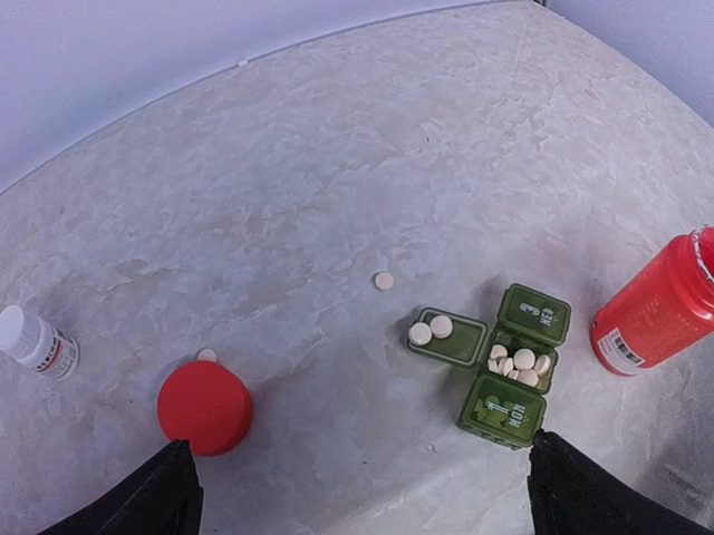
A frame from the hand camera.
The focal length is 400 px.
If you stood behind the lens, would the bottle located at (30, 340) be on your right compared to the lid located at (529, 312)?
no

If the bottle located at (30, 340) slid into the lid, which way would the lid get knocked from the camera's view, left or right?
right

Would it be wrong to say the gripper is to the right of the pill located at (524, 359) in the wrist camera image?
yes

